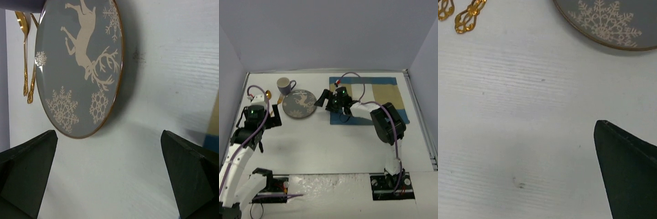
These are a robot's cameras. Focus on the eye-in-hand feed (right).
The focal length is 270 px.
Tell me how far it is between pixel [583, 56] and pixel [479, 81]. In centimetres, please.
approx. 13.2 centimetres
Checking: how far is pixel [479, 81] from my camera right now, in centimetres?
approx. 31.9 centimetres
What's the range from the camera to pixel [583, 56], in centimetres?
approx. 33.6 centimetres
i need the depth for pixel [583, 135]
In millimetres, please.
approx. 334 millimetres
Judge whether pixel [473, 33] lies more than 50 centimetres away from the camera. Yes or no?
no
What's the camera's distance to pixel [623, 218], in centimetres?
approx. 11.3 centimetres
